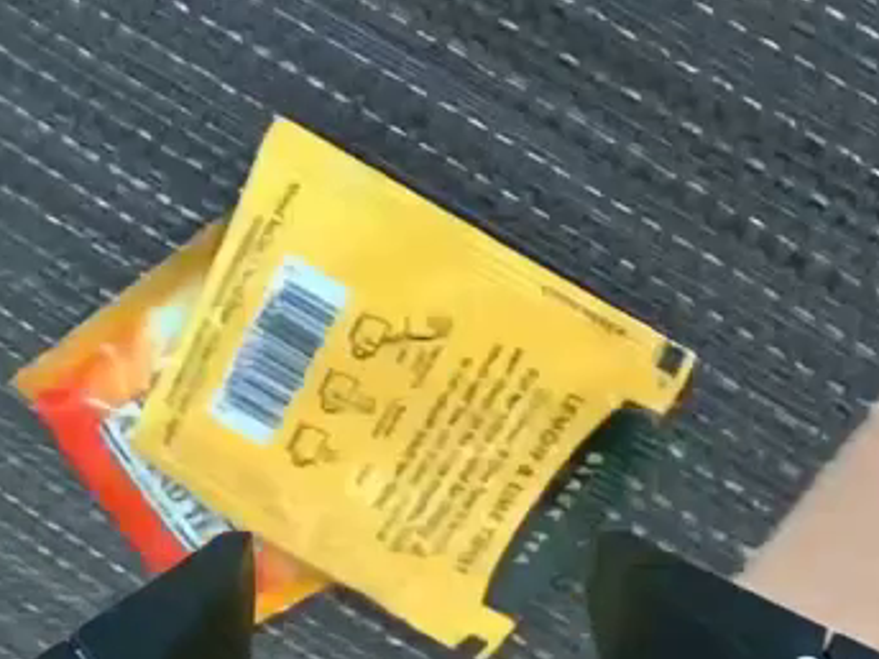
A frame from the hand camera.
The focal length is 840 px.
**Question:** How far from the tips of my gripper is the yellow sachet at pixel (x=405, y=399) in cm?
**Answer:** 3.8cm

